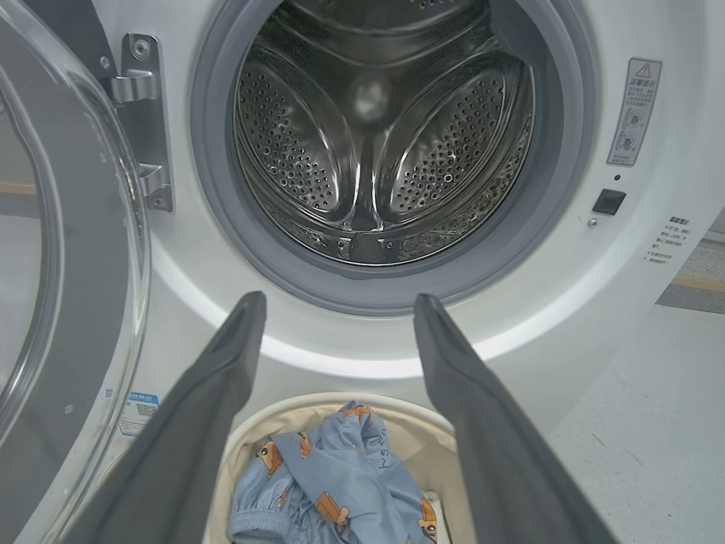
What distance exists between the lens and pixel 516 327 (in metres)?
0.422

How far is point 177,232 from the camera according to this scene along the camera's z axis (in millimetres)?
354

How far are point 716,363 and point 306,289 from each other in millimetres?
1154

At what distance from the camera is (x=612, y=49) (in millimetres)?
264

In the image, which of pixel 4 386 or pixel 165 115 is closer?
pixel 4 386

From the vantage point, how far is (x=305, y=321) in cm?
42.9

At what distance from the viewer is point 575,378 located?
45.2 cm

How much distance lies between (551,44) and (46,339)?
39.2 centimetres

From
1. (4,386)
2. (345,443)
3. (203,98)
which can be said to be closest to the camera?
(4,386)

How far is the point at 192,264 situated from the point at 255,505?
0.805 feet

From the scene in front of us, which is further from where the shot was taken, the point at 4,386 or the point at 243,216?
the point at 243,216

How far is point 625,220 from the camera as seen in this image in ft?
1.129

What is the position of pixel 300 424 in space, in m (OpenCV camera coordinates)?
(-0.074, 0.183, 0.447)

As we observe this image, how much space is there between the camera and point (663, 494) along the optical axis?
639mm

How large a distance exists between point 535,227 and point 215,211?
0.301 meters

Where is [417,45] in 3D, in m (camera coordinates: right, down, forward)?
(0.087, -0.357, 0.572)

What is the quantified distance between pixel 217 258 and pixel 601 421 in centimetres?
80.1

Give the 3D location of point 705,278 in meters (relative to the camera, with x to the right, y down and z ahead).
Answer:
(1.087, 0.021, 1.157)

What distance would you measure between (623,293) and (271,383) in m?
0.401

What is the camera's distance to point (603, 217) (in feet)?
1.138

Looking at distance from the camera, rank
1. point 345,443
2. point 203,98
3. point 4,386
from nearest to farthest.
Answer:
point 4,386
point 203,98
point 345,443

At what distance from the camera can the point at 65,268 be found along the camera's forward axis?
212 millimetres
